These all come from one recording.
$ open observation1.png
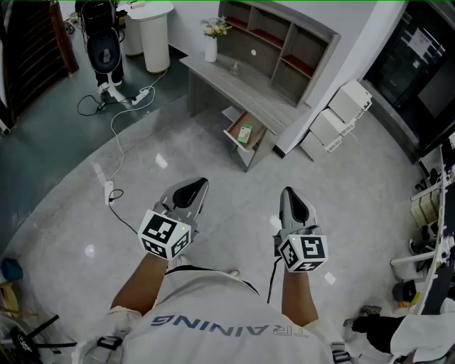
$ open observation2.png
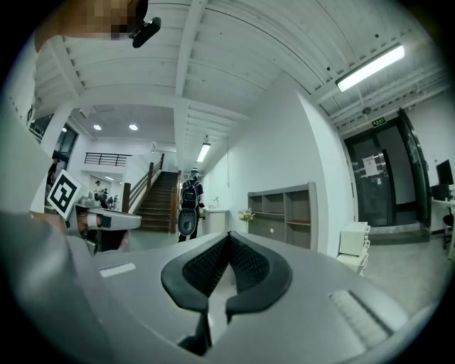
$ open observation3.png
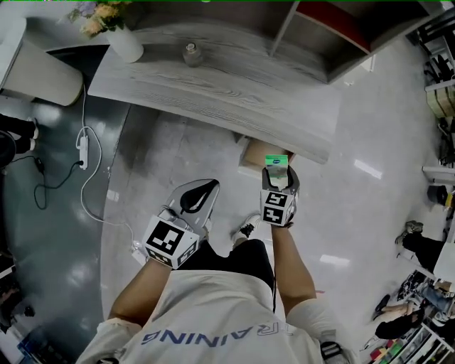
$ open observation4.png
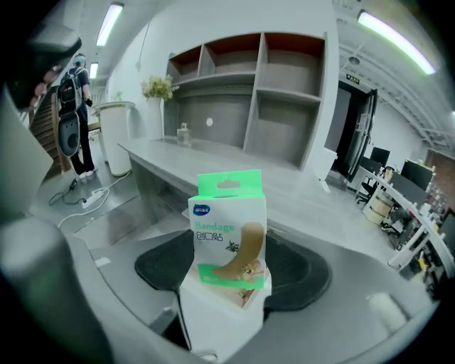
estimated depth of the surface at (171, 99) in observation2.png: 4 feet
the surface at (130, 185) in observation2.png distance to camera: 8 feet
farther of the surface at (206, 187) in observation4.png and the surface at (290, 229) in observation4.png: the surface at (290, 229) in observation4.png
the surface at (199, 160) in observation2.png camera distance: 11 feet
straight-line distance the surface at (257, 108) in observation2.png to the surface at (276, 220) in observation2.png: 6 feet
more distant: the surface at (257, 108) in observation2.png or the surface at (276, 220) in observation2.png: the surface at (257, 108) in observation2.png
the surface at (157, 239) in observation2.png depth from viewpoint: 6 feet
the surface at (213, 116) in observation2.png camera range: 6 feet
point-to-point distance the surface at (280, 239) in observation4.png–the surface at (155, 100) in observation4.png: 2 feet
